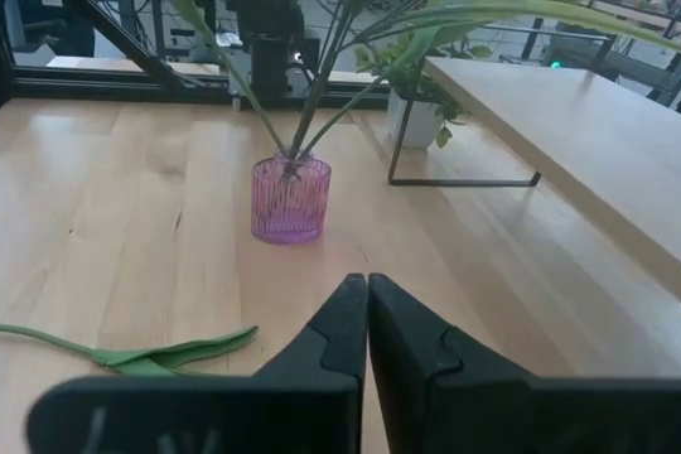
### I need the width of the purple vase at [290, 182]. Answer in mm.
59 millimeters

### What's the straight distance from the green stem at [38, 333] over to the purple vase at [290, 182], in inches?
7.8 inches

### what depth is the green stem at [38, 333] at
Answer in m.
0.261 meters

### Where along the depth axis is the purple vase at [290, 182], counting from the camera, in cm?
32.1 centimeters

